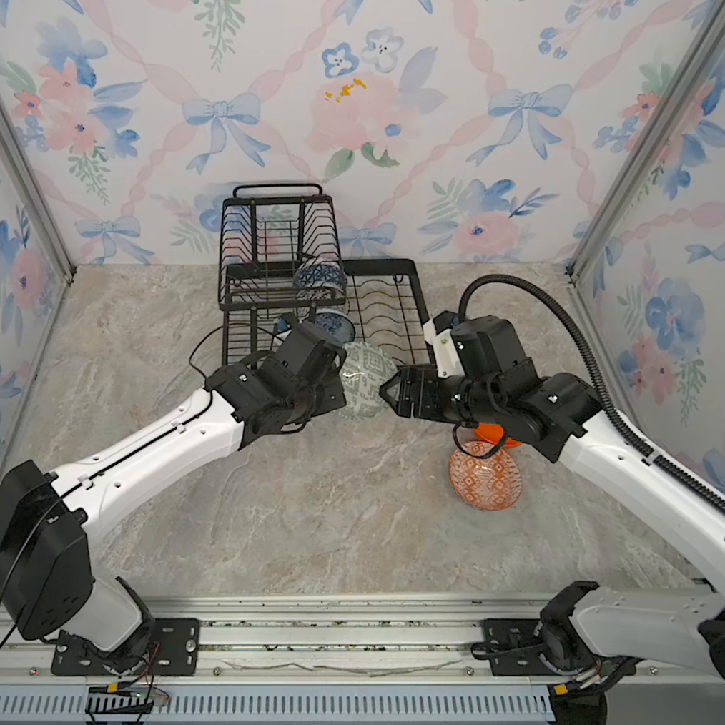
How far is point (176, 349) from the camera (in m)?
1.084
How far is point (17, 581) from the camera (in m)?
0.438
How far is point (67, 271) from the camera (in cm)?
123.6
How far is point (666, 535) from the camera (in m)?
0.471
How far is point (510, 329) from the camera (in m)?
0.583
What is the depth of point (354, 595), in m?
0.810
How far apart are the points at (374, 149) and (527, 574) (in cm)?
78.1
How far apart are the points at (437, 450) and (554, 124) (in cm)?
63.7
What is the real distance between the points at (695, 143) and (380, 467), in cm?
76.9
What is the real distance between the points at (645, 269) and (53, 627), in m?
1.120
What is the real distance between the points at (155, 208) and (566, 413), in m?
0.892
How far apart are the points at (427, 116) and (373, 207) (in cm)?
22.4
